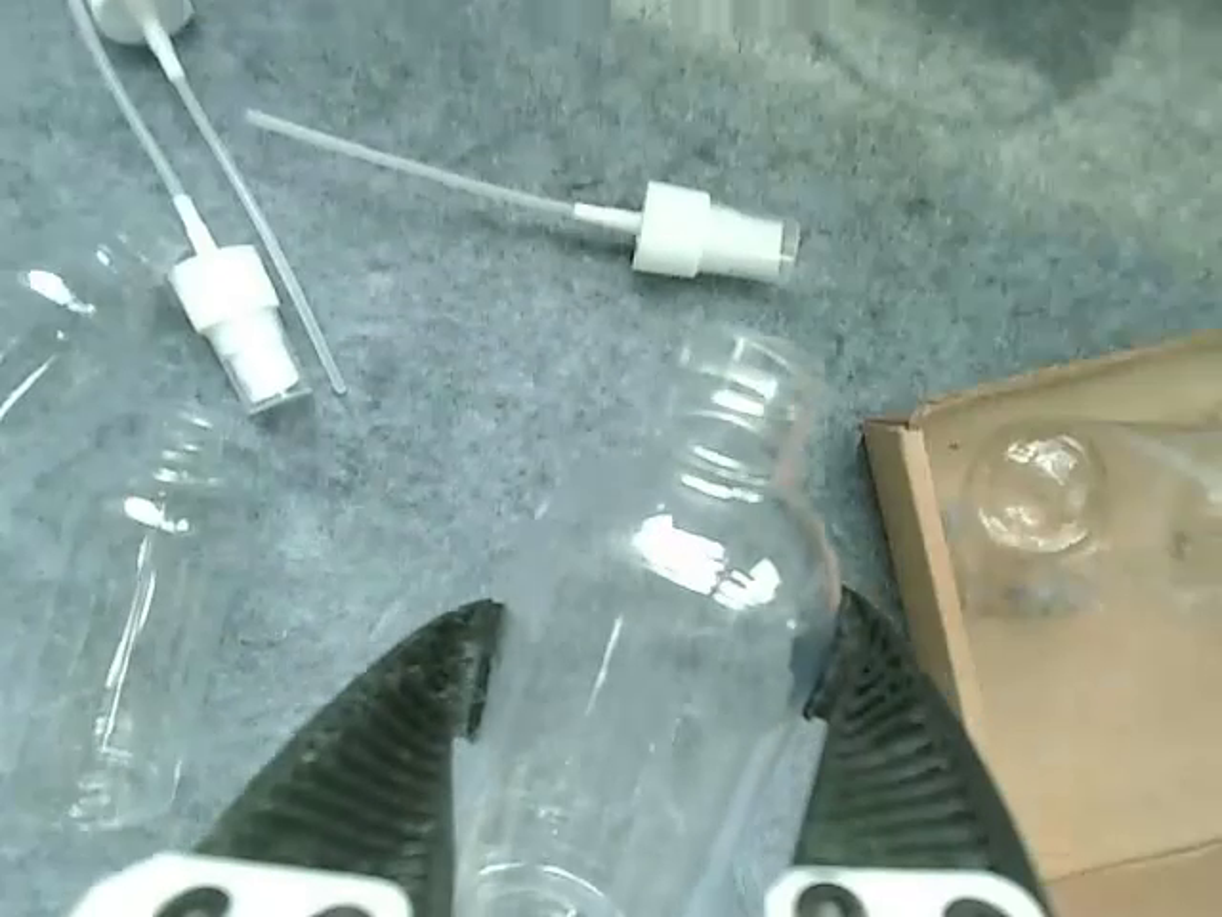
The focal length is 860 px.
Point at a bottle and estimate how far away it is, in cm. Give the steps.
Position in the image: (134, 606)
Edges: (100, 828), (159, 425)
Span in pixels = sqrt((159 - 100)^2 + (828 - 425)^2) = 407 px
True span: about 12.0 cm
Distance = focal length * true span / span in pixels = 860 * 12.0 / 407 = 25.4 cm
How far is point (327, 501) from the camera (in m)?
0.242
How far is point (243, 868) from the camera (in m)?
0.068
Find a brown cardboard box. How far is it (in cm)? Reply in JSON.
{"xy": [1093, 711], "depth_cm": 24.6}
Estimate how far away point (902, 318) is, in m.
0.236
